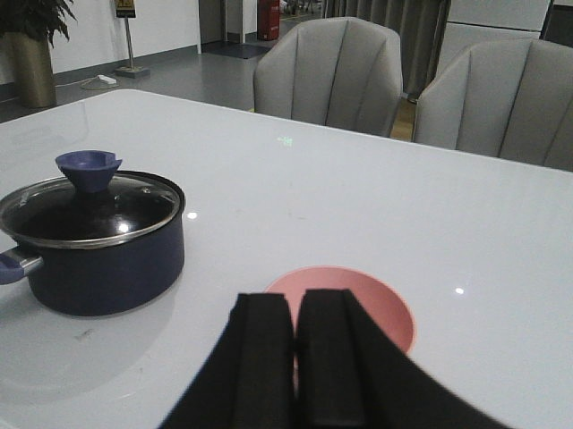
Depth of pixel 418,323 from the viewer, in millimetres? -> 456 mm.
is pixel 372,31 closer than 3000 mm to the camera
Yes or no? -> Yes.
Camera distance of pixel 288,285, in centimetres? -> 41.7 cm.
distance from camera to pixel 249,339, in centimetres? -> 9.2 cm.
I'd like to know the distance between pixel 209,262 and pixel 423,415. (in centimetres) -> 47.7 cm.
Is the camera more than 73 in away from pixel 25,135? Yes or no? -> No.
